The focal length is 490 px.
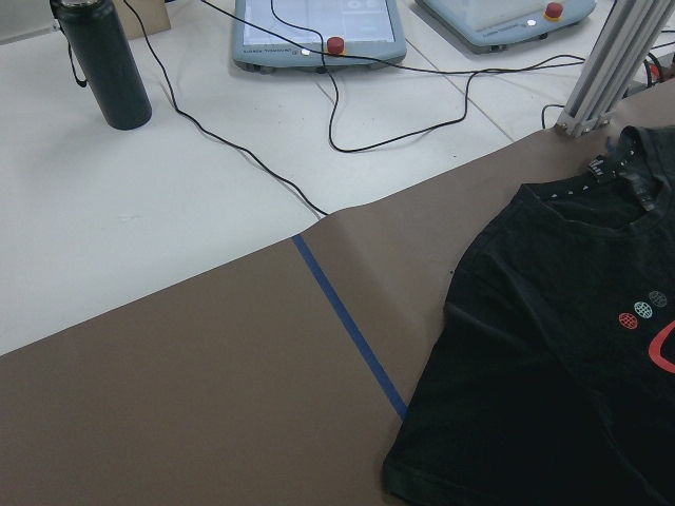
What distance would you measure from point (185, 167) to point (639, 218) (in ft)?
1.93

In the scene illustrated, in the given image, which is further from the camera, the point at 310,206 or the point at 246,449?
the point at 310,206

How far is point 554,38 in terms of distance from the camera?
91.9cm

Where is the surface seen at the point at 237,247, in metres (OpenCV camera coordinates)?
(-0.130, -0.011, 0.635)

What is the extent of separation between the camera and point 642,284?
1.619 feet

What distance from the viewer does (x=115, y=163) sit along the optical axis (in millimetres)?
713

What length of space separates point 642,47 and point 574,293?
0.908 ft

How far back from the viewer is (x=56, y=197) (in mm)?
674

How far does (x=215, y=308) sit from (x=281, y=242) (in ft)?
0.32

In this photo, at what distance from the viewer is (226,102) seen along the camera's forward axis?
2.611ft

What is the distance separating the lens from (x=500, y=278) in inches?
19.13

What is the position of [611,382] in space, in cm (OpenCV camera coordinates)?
(24.2, 11.2, 43.4)

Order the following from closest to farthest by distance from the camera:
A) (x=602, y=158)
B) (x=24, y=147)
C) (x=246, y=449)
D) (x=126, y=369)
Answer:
(x=246, y=449) → (x=126, y=369) → (x=602, y=158) → (x=24, y=147)

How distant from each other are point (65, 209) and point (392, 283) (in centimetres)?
46.5

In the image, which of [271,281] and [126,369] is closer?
[126,369]

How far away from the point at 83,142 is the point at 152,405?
0.49 meters

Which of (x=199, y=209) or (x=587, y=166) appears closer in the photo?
(x=587, y=166)

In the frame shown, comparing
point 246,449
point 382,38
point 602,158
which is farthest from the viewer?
point 382,38

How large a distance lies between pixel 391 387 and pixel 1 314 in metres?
0.46

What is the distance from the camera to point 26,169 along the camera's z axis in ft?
2.31

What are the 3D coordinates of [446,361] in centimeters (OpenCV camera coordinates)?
(9.8, 9.5, 44.3)

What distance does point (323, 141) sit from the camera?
2.466 ft

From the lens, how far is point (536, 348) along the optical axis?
0.45 meters
